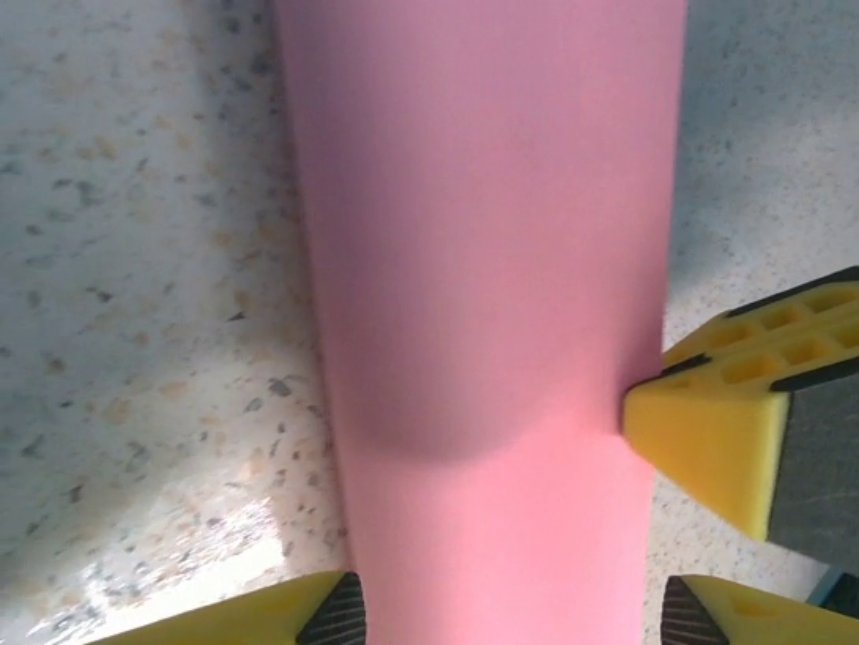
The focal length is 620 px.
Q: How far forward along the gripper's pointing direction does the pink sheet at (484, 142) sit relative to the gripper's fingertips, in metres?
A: 0.041
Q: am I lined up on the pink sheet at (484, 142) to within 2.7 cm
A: No.
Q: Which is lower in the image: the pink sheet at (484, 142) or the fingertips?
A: The fingertips.
